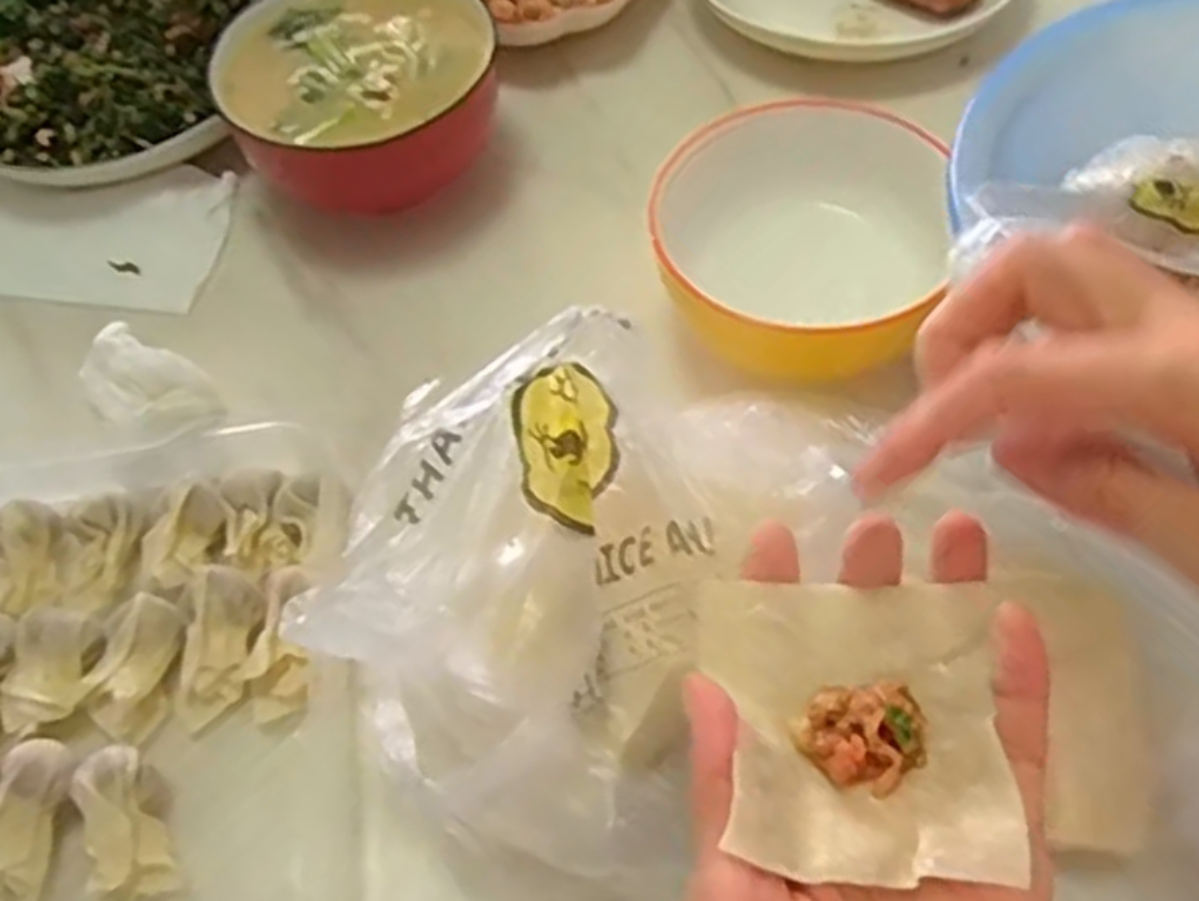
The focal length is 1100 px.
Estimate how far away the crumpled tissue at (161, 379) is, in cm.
46.0
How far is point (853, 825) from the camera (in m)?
0.265
